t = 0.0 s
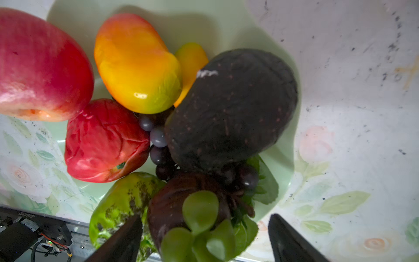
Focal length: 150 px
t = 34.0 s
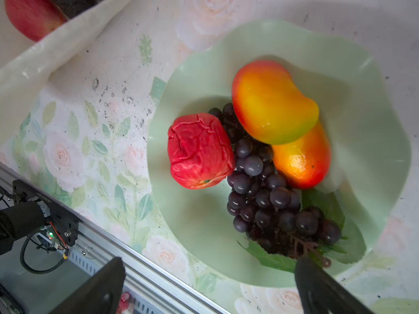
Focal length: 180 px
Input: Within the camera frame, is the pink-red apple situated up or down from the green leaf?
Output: up
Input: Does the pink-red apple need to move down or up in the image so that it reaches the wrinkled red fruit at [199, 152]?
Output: down
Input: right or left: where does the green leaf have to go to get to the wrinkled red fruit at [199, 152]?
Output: left
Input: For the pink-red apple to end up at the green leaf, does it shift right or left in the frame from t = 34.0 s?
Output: right
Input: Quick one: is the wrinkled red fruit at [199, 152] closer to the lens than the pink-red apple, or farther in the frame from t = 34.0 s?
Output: closer
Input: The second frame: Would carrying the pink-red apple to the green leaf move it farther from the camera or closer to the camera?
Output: closer
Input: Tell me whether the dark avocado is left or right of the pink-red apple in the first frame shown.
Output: right
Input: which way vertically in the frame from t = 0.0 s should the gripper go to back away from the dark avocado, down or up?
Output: down
